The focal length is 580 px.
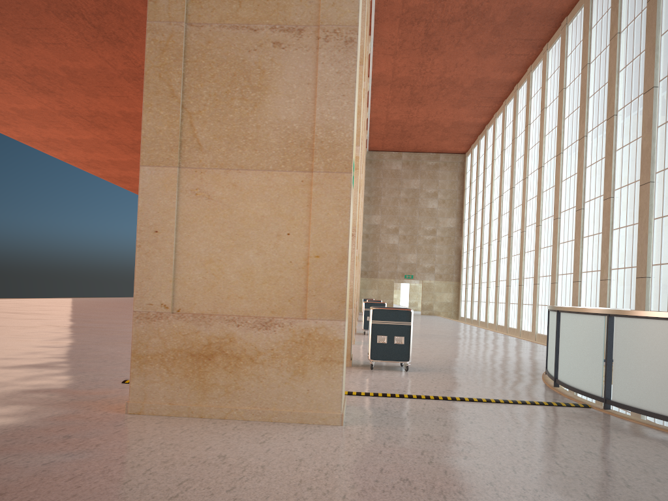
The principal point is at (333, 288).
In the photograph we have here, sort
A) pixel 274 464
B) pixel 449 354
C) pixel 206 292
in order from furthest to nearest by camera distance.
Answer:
pixel 449 354, pixel 206 292, pixel 274 464

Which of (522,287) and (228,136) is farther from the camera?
(522,287)

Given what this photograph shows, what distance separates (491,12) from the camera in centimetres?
3111

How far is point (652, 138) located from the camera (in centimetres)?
2117

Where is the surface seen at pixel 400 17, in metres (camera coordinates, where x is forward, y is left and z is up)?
(32.11, -3.72, 15.04)

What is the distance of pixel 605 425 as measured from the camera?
28.9 ft

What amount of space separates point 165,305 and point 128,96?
44897 mm

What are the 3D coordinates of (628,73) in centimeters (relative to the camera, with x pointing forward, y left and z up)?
(2367, -1208, 882)

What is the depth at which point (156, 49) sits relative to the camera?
324 inches

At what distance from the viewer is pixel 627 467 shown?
6.57 m

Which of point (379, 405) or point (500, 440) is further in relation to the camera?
point (379, 405)

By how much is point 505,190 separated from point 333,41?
38162 mm

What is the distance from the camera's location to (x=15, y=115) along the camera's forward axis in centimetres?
5440

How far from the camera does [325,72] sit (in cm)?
810

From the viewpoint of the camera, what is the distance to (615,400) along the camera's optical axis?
9808 millimetres

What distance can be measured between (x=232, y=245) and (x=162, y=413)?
2557 millimetres

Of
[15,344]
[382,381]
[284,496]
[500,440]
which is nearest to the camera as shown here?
[284,496]

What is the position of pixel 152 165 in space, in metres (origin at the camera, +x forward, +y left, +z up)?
(8.20, 2.57, 1.75)

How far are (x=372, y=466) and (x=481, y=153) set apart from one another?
51438 mm

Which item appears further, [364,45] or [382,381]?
[364,45]

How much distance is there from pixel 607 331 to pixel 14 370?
11371 mm

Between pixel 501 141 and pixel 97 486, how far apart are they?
1753 inches

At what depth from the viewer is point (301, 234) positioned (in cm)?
812
